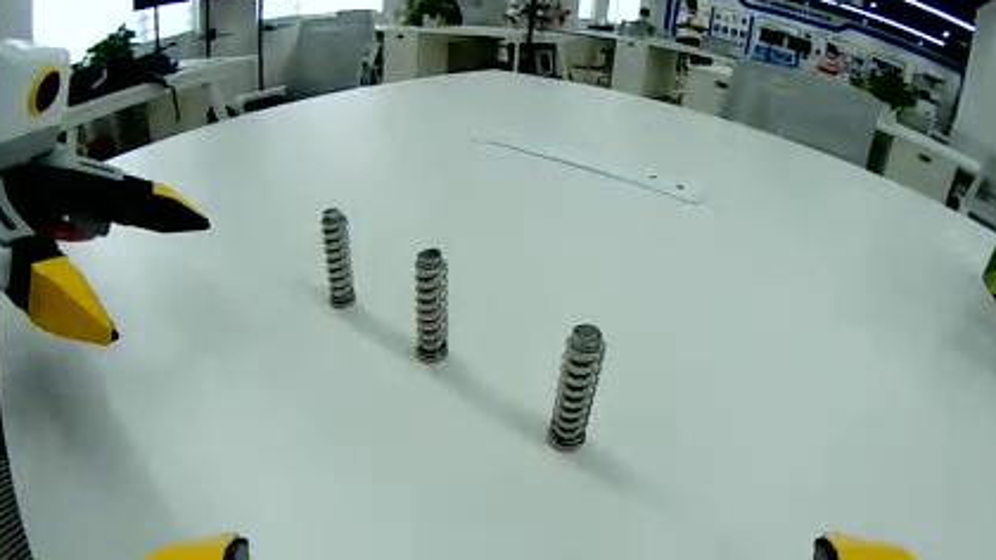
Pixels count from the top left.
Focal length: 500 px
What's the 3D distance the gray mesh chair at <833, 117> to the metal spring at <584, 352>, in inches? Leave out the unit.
53.0
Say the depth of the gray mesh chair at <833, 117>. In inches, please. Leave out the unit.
43.9
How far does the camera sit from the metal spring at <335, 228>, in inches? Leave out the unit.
10.1
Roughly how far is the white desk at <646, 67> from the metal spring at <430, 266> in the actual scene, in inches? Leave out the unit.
211.7
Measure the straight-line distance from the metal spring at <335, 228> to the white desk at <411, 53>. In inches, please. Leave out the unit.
157.1
